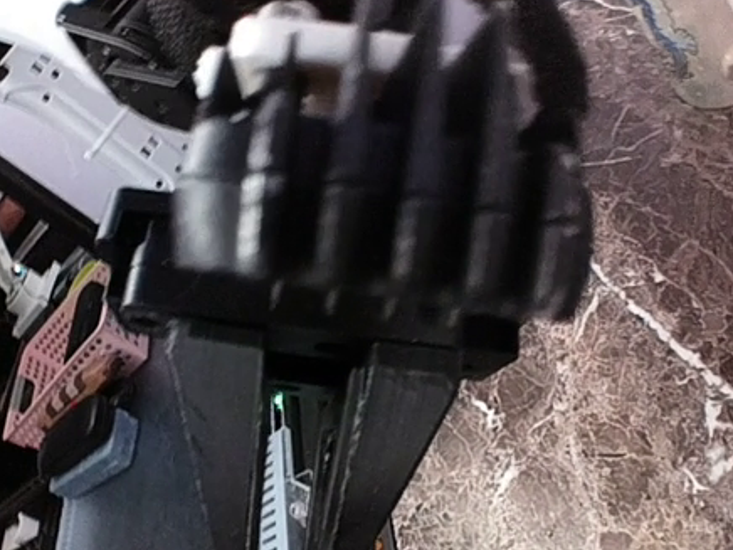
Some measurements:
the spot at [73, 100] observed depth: 14.2 in
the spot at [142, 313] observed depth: 4.4 in
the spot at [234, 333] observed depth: 4.3 in
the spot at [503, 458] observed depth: 12.8 in
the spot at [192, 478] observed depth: 19.7 in
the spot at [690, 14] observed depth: 11.8 in
